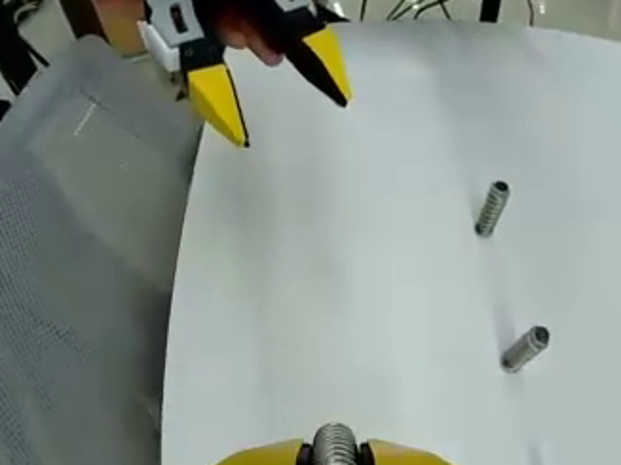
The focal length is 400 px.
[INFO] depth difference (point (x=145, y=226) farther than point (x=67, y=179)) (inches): 3.1
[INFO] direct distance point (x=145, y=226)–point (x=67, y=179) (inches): 3.9
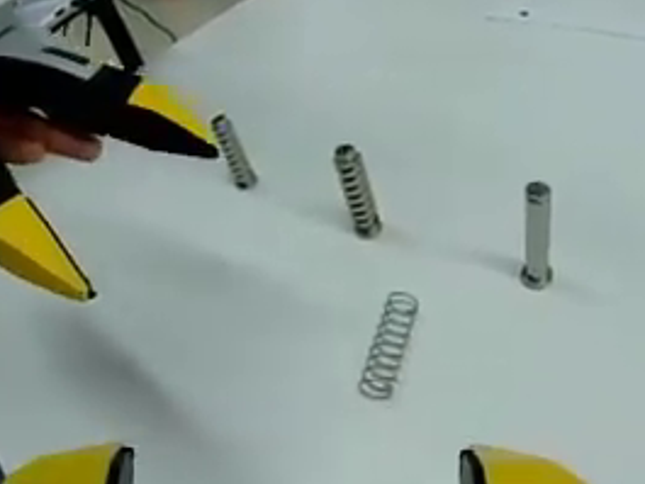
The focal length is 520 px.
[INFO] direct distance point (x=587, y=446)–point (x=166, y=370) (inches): 8.5
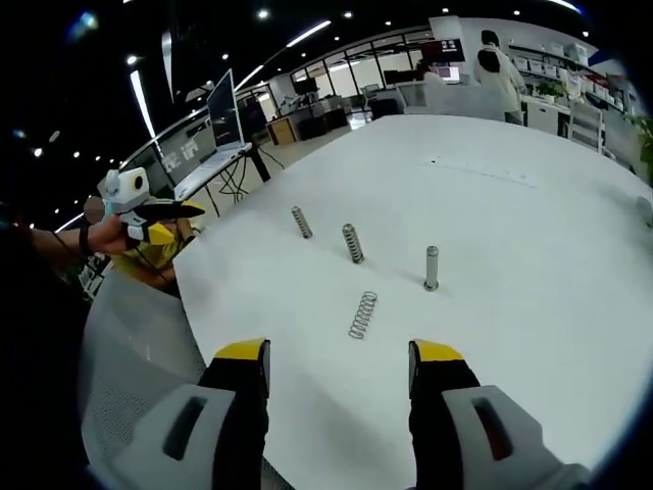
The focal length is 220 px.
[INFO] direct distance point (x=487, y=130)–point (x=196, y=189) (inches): 37.9
